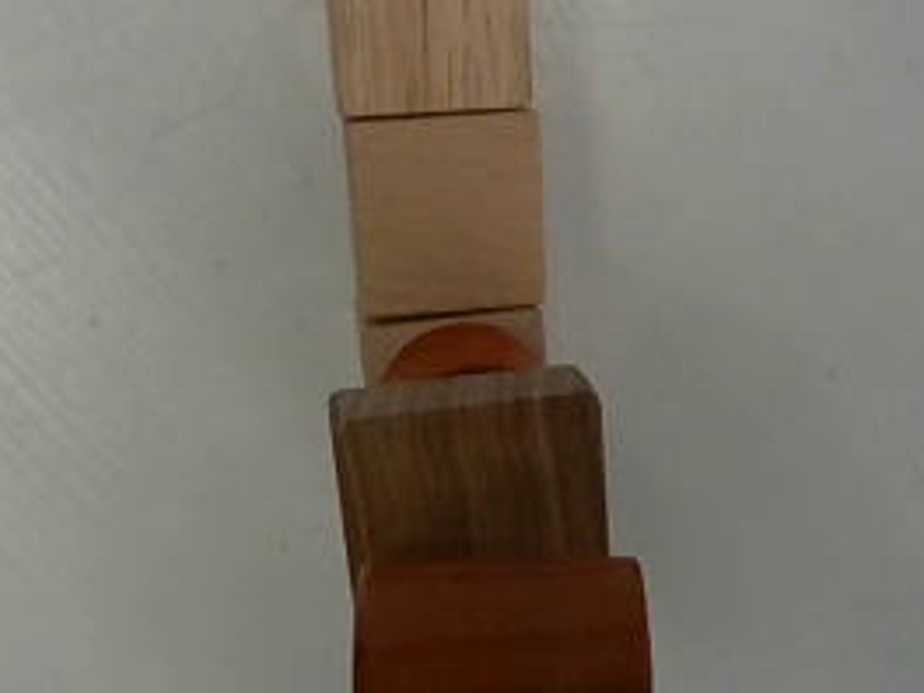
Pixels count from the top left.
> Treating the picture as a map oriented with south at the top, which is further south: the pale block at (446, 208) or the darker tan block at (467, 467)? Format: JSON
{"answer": "the pale block"}
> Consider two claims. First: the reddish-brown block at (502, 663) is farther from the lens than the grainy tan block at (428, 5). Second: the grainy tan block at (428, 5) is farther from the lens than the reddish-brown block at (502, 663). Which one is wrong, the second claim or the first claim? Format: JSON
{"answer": "the first claim"}
